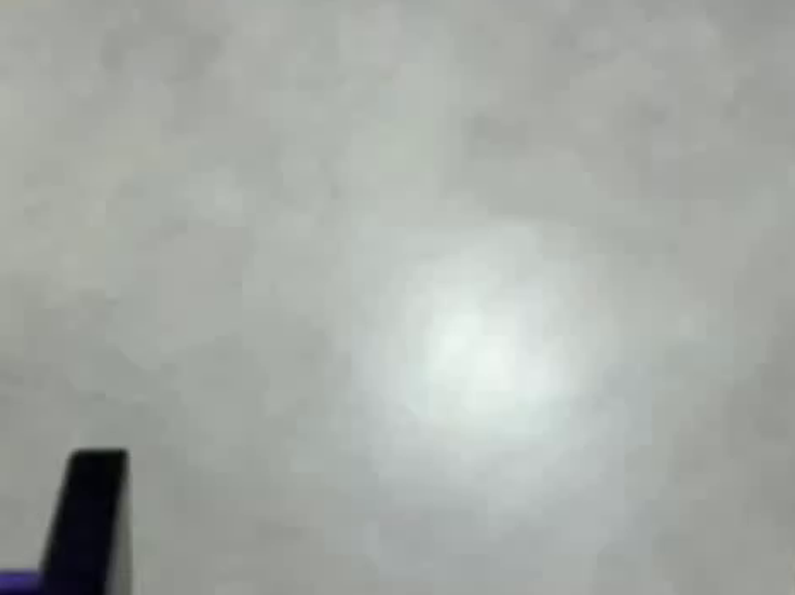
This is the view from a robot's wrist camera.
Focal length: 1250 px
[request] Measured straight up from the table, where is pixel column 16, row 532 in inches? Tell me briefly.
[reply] Relative to the table, the height of pixel column 16, row 532 is 0.0 inches.
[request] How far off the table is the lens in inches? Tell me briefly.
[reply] The lens's height over the table is 19.8 inches.
